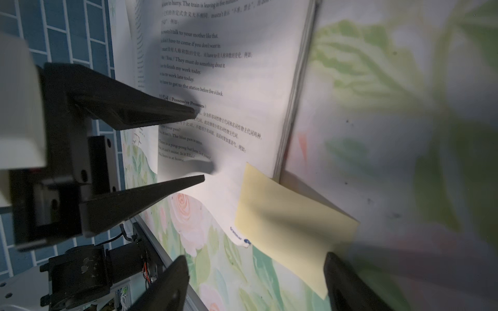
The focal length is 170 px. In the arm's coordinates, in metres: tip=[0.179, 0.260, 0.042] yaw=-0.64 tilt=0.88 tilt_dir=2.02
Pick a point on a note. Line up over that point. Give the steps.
Note: pixel (296, 219)
Going straight down, the gripper lands at: (286, 238)
Gap right in the image ~ 0.006 m
Gap up in the image ~ 0.015 m
Image right, in the arm's axes = (cos(yaw), sin(yaw)) = (cos(-0.64), sin(-0.64)) = (0.802, -0.597)
Image up, in the arm's axes = (-sin(yaw), cos(yaw)) = (0.597, 0.802)
Move = gap right * image right + gap up * image up = 0.006 * (0.802, -0.597) + 0.015 * (0.597, 0.802) = (0.014, 0.008) m
Target = tip + move = (0.179, 0.260) + (0.014, 0.008) = (0.193, 0.268) m
Distance to move = sqrt(0.014**2 + 0.008**2) = 0.016 m
Lined up to begin with (within 0.02 m)? 0.016 < 0.02, so yes
